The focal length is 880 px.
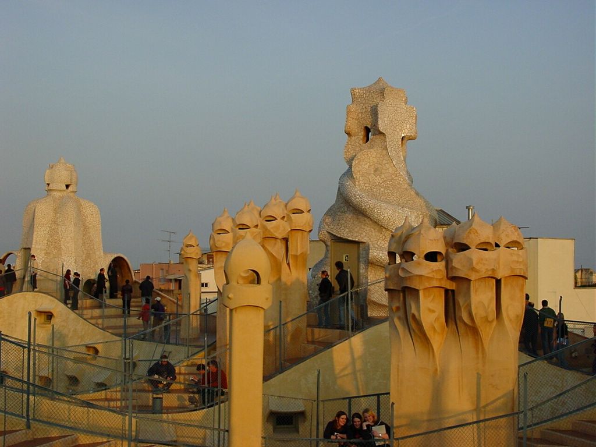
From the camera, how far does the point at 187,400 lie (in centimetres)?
1443

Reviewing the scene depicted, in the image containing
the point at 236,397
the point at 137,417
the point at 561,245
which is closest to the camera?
the point at 236,397

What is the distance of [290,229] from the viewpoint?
692 inches

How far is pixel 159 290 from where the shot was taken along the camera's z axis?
30047 millimetres

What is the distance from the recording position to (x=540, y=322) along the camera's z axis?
52.0 ft

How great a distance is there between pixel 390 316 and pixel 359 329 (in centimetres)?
356

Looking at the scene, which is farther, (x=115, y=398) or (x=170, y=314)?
(x=170, y=314)

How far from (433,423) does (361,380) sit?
3.61 metres

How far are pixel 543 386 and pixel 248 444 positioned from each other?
706 cm

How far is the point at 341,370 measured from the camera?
1580cm

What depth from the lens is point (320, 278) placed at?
20.7 meters

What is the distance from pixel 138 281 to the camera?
30812 millimetres

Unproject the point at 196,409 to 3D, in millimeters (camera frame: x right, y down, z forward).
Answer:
(-1595, 2920, 13883)

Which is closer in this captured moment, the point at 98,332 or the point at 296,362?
the point at 296,362

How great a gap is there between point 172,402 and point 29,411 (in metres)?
2.38

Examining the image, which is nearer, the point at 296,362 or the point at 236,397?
the point at 236,397

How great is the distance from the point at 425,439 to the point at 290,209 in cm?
683

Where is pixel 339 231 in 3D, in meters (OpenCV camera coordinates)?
(0.96, 0.20, 20.47)

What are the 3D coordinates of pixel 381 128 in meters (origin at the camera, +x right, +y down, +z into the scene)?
(2.01, -2.28, 21.27)

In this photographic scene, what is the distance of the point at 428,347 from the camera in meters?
12.6

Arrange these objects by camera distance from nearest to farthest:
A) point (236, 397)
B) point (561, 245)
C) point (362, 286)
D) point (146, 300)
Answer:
point (236, 397) → point (362, 286) → point (146, 300) → point (561, 245)

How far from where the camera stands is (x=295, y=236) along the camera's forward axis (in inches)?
691

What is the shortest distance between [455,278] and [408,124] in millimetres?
9680
